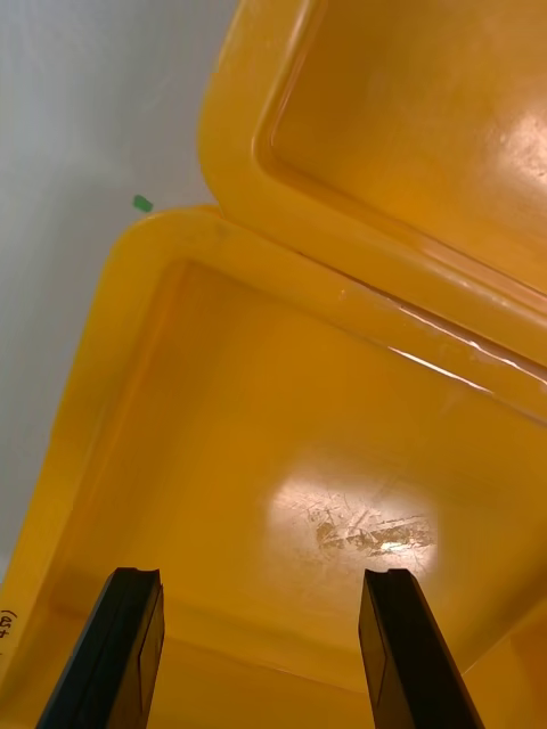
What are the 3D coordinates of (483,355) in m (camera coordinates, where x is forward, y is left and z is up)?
(0.148, -0.073, 0.003)

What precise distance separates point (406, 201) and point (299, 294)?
85 millimetres

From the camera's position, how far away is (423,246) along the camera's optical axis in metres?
0.153

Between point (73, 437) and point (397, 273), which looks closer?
point (397, 273)

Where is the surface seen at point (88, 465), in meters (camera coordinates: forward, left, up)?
(0.167, 0.065, -0.038)

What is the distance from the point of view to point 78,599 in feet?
0.964

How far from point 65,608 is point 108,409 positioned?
0.218 meters

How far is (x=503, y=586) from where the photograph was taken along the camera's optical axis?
0.967ft

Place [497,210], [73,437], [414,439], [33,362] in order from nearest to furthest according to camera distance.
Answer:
[73,437], [497,210], [33,362], [414,439]

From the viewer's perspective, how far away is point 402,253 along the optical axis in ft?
0.434

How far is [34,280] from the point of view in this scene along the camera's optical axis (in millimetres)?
200

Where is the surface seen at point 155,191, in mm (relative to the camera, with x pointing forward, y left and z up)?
(187, 45, 72)

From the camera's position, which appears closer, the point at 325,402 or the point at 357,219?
the point at 357,219

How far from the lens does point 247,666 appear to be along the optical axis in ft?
1.069

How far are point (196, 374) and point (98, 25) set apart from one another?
0.144 metres

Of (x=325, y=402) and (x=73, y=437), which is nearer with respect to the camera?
(x=73, y=437)

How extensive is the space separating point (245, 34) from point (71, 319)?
0.145 m

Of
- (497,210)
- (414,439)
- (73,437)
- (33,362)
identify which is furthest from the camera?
(414,439)

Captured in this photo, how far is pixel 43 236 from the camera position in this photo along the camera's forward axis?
19.1cm

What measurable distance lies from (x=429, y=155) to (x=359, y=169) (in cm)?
2.8

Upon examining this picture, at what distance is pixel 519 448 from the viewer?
0.245 metres

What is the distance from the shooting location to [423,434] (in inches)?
9.46

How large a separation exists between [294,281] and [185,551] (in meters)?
0.208
